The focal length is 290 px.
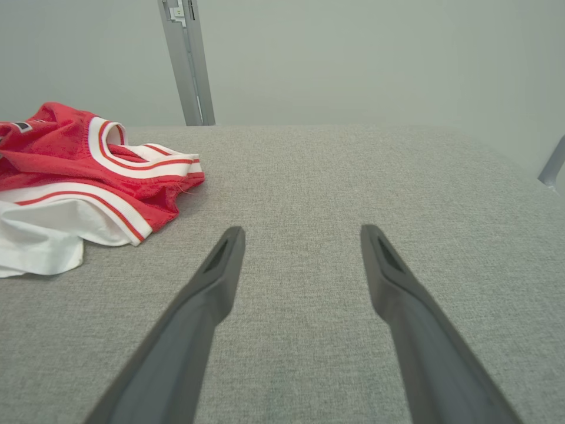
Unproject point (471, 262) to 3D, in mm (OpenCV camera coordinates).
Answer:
(140, 38, 209)

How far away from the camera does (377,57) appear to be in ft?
2.072

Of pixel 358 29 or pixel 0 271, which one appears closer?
pixel 0 271

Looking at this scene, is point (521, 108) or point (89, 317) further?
point (521, 108)

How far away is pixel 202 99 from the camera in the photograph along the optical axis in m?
0.694

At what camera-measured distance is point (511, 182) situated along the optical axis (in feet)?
0.999

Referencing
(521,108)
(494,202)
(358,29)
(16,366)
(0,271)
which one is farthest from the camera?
(521,108)

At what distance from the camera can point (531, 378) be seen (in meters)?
0.150

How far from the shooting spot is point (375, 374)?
0.503 ft

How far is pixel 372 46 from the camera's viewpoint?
2.029ft

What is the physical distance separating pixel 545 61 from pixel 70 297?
0.956 m

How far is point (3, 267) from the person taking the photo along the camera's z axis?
19.8 cm

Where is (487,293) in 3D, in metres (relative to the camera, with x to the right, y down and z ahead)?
(0.138, 0.055, 0.189)

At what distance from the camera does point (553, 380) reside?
5.87 inches

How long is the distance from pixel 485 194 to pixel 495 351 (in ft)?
0.563

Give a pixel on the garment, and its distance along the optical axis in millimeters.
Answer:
[32,176], 218 millimeters

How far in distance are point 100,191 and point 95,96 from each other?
0.612 m

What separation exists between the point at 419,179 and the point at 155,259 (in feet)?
0.850
